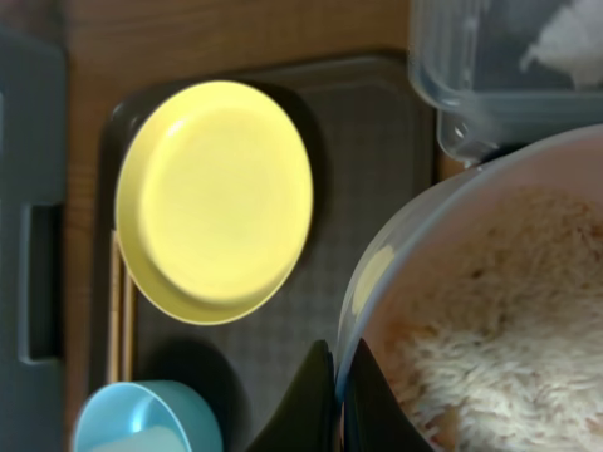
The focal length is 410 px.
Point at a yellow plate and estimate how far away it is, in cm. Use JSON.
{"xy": [215, 187], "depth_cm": 32.9}
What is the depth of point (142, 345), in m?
0.352
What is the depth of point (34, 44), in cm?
39.4
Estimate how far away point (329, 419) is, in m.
0.067
